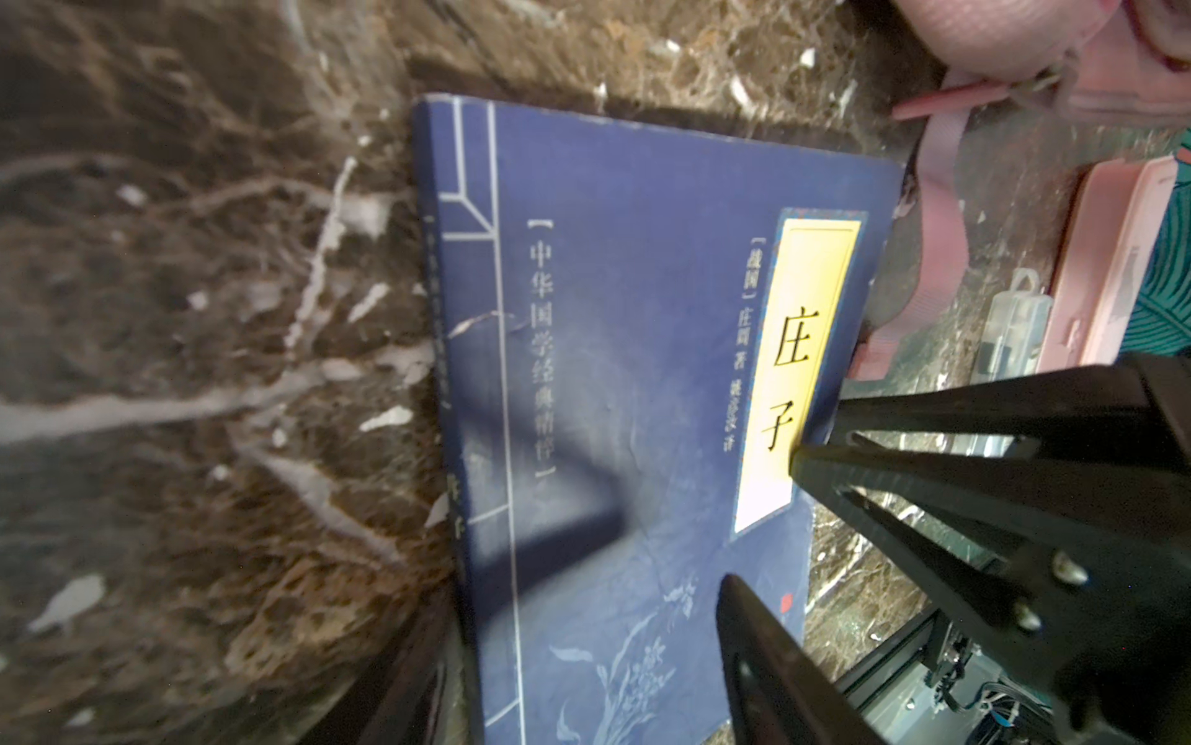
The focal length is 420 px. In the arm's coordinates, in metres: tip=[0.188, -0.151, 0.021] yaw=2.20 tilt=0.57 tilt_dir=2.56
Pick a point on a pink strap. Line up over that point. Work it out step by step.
Pink strap: at (945, 239)
Where the gripper would land: (566, 581)
Error right in the image: about 0.157 m
Error up in the image: about 0.073 m
Image right, in the arm's axes = (cos(yaw), sin(yaw)) = (cos(2.20), sin(2.20)) = (-0.589, 0.808)
Image up, in the arm's axes = (-sin(yaw), cos(yaw)) = (-0.808, -0.589)
Move = error right * image right + error up * image up = 0.157 * (-0.589, 0.808) + 0.073 * (-0.808, -0.589) = (-0.151, 0.084) m
Target = tip + move = (0.188, -0.151) + (-0.151, 0.084) = (0.037, -0.067) m
Distance to move = sqrt((-0.151)^2 + 0.084^2) = 0.173 m
Lined up to begin with (within 0.02 m)? 0.173 >= 0.02, so no
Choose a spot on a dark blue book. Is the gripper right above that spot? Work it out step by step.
Dark blue book: at (651, 267)
Where the gripper would land: (566, 581)
Error right in the image: about 0.021 m
Error up in the image: about 0.068 m
Image right, in the arm's axes = (cos(yaw), sin(yaw)) = (cos(2.20), sin(2.20)) = (-0.589, 0.808)
Image up, in the arm's axes = (-sin(yaw), cos(yaw)) = (-0.808, -0.589)
Move = error right * image right + error up * image up = 0.021 * (-0.589, 0.808) + 0.068 * (-0.808, -0.589) = (-0.067, -0.023) m
Target = tip + move = (0.188, -0.151) + (-0.067, -0.023) = (0.121, -0.174) m
Distance to move = sqrt((-0.067)^2 + (-0.023)^2) = 0.071 m
Lined up (within 0.02 m)? 0.071 >= 0.02, so no
